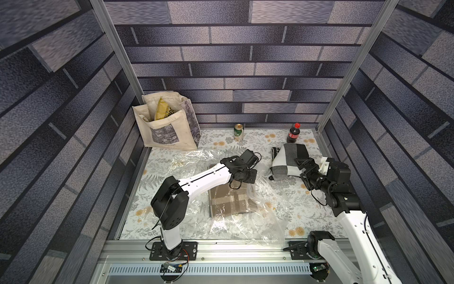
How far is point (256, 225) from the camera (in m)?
0.824
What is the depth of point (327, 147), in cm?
118.9
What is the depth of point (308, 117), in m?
1.213
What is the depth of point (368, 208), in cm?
83.0
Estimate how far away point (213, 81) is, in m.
1.000
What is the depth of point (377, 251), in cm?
43.1
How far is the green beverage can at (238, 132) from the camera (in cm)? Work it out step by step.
Endpoints: (238, 123), (238, 141)
Physical size ≈ 12.0 cm
Size in pixels = 141 − 123 = 18 px
Focal length ≈ 170 px
Distance from the camera = focal length × physical size ÷ size in pixels = 170 × 12.0 ÷ 18 = 113.3 cm
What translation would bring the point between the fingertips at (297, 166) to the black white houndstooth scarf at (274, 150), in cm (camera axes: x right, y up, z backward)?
-2.9, 6.5, -27.8
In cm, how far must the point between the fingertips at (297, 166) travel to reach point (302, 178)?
5.6
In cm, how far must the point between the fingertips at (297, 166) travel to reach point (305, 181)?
9.0
